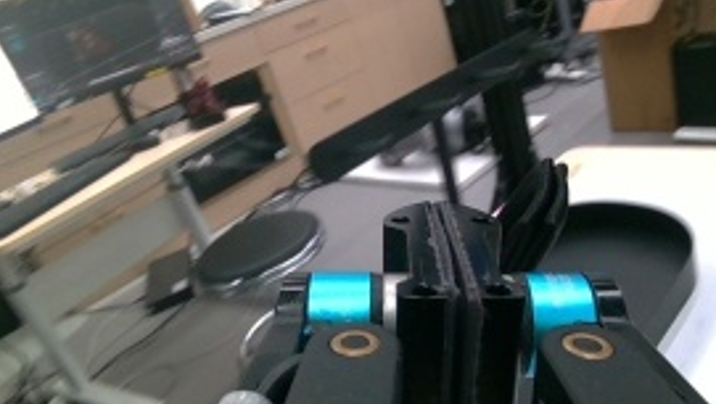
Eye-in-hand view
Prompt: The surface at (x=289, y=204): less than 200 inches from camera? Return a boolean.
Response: true

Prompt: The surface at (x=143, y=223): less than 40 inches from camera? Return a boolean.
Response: false

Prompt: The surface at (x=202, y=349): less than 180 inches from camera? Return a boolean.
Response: true

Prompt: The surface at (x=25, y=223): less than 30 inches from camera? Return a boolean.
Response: false

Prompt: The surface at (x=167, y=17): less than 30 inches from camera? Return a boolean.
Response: false

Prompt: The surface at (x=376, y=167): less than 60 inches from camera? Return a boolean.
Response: false

